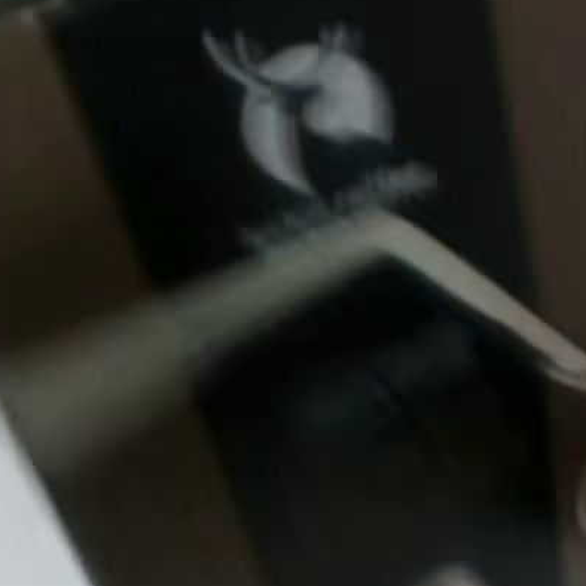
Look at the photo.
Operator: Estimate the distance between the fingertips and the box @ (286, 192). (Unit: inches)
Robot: approx 1.7 in
